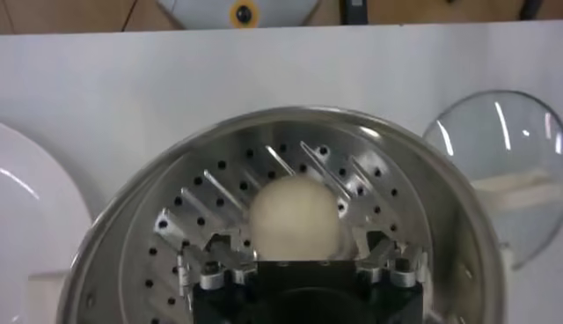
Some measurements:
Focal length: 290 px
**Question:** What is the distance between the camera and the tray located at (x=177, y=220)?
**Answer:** 23.9 cm

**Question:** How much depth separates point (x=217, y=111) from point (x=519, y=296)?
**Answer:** 10.9 cm

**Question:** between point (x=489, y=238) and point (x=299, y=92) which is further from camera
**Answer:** Point (x=299, y=92)

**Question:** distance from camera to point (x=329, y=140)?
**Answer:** 24.8 cm

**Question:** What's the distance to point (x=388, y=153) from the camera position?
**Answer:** 25.3 cm

